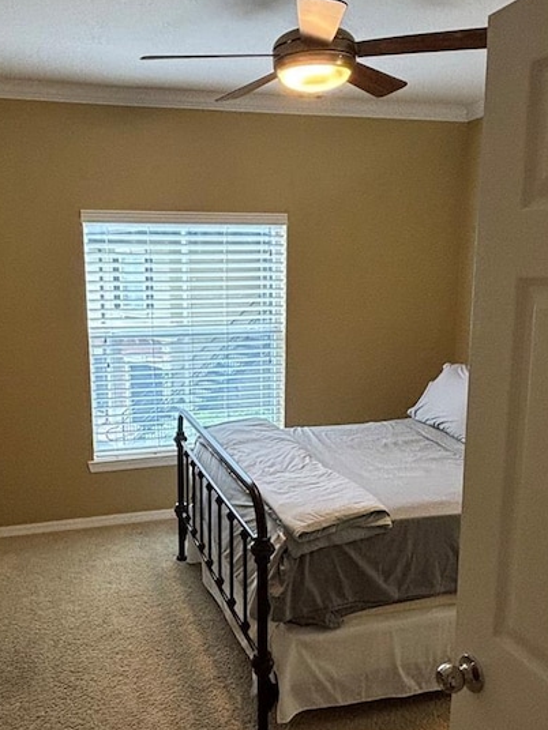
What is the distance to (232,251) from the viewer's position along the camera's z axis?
4.06 metres

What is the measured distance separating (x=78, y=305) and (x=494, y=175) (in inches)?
122

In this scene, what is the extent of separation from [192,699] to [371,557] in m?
0.91

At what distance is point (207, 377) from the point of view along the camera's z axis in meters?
4.16

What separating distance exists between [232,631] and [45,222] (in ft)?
8.26

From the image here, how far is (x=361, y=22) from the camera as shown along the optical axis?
2.88m

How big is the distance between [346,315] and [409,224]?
0.77 meters

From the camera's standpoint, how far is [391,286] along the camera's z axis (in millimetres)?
4455

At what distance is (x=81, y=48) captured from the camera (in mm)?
2976

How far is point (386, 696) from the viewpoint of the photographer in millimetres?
2332

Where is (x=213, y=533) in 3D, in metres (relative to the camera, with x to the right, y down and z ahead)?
(-0.29, 0.79, 2.84)

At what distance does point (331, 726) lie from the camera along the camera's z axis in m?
2.25

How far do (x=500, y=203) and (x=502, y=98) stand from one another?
16cm

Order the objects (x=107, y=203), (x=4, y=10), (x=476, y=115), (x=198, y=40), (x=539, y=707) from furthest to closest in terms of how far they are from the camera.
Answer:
(x=476, y=115)
(x=107, y=203)
(x=198, y=40)
(x=4, y=10)
(x=539, y=707)

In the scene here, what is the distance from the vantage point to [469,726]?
1148 mm

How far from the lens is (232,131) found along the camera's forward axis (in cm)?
394

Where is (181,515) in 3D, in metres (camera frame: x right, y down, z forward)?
(-0.53, 0.86, 3.44)

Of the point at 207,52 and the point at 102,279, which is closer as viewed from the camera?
the point at 207,52

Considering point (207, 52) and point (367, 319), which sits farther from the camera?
point (367, 319)

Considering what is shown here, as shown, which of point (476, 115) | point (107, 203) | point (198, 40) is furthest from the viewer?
point (476, 115)

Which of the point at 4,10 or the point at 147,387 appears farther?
the point at 147,387

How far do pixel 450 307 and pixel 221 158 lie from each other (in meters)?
1.96

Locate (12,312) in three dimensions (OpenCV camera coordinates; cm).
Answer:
(-157, -31, 361)
